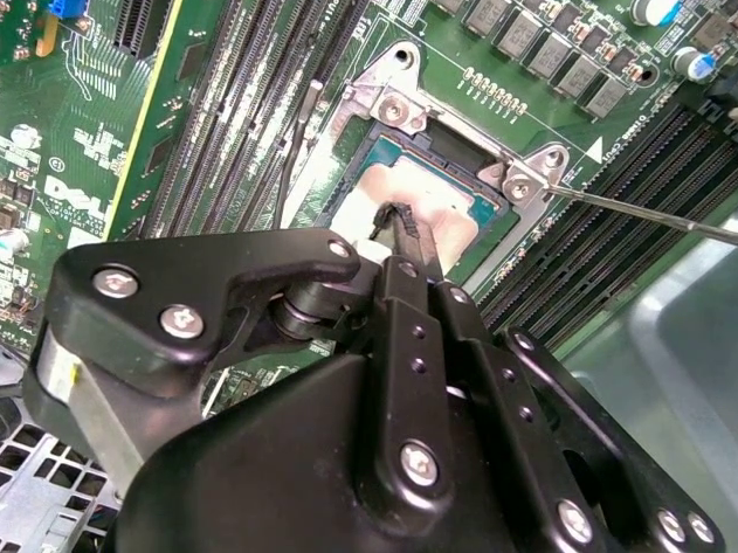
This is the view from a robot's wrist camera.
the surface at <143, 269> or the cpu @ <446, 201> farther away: The cpu @ <446, 201>.
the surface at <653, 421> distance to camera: 0.148 m.
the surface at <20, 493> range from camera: 0.224 m.
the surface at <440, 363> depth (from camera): 0.090 m.
